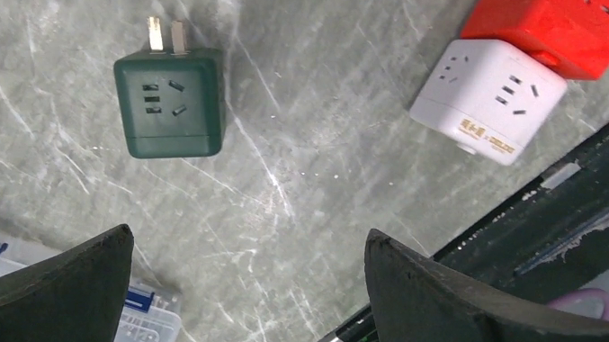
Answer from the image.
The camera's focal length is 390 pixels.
Find the true width of the white socket @ 491,94. -> 7.1 centimetres.
How far from the camera would you say the red plug @ 566,14 is? -> 19.4 centimetres.
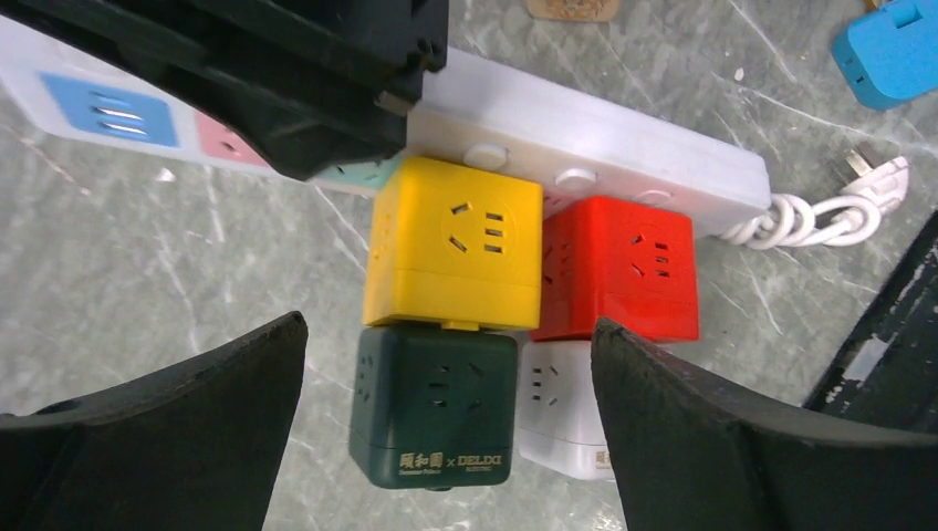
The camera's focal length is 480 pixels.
Find the true width of the yellow cube @ 454,260. -> 6.6 centimetres.
How far from the camera would you say the yellow cube @ 454,260 is? -> 17.3 centimetres.
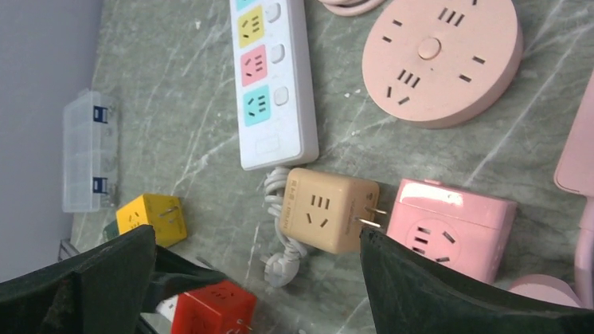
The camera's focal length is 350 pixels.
Find the true width of the beige adapter @ 330,199. -> 7.0 centimetres.
How far from the camera would you say the beige adapter @ 330,199 is? -> 25.2 centimetres.
